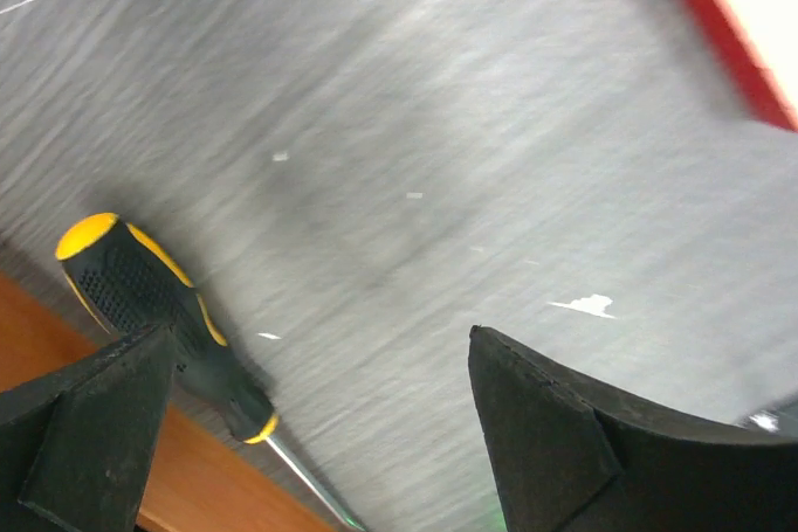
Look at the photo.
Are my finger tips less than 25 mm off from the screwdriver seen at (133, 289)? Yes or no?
No

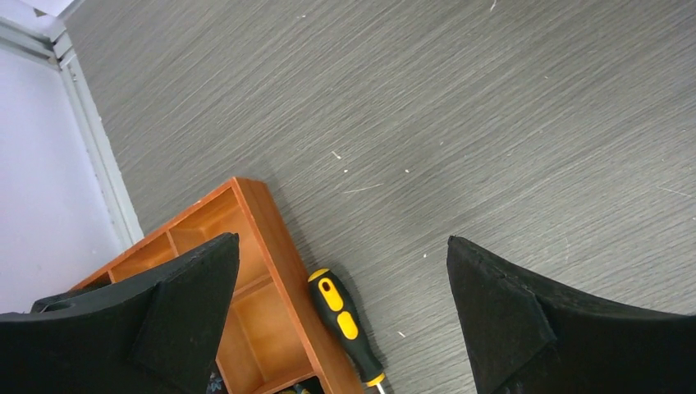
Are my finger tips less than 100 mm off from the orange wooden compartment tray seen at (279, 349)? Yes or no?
No

